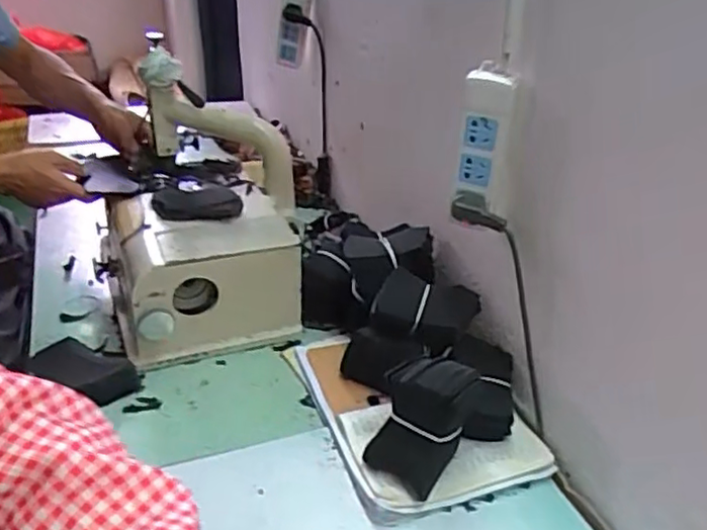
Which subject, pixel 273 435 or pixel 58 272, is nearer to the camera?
pixel 273 435

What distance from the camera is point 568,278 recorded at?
687mm

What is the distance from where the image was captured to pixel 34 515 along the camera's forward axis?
307 mm

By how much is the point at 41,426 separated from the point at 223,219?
22.31 inches

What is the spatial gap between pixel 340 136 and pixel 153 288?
450mm

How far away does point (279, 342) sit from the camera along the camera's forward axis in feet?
2.930

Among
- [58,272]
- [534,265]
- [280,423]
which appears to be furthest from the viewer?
[58,272]

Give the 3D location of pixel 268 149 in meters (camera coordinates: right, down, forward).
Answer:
(-0.123, -0.167, 0.950)

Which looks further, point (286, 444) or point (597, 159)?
point (286, 444)

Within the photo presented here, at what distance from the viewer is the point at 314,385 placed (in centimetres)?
82.3

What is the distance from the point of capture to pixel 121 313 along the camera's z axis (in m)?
0.917

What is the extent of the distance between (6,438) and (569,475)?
57.2 cm

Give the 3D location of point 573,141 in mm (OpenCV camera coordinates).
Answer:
(218, -123, 651)

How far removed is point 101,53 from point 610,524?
2.616 metres

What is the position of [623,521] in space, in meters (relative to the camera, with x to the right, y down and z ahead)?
(0.264, 0.251, 0.642)

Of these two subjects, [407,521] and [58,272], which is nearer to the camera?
[407,521]

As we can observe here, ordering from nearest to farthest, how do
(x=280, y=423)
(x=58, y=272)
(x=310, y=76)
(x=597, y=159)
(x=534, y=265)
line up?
(x=597, y=159), (x=534, y=265), (x=280, y=423), (x=58, y=272), (x=310, y=76)

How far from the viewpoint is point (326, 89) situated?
3.963ft

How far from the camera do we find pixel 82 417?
0.351 metres

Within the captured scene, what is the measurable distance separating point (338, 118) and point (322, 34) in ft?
0.511

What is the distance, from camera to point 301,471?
0.708 meters

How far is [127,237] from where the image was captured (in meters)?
0.856

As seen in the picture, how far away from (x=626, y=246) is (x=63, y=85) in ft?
2.747
